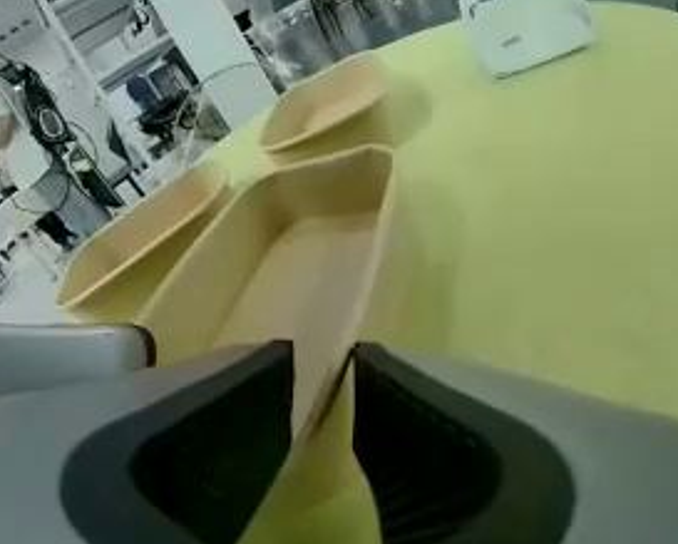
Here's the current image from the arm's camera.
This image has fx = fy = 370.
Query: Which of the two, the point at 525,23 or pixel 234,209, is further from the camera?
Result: The point at 525,23
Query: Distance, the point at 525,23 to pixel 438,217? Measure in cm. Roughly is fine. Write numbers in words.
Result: Eighteen centimetres
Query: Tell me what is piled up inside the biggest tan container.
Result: Nothing is piled up in it; the biggest tan container looks empty.
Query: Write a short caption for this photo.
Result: A gripper reaches the rim of a tray on a round table in a cluttered workspace.
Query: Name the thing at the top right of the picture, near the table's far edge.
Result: A white, box-like object
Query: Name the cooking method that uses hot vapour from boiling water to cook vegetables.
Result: Steaming
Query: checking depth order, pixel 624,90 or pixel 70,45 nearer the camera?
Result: Pixel 624,90
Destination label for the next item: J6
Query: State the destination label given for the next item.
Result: The next item's destination label is J6.
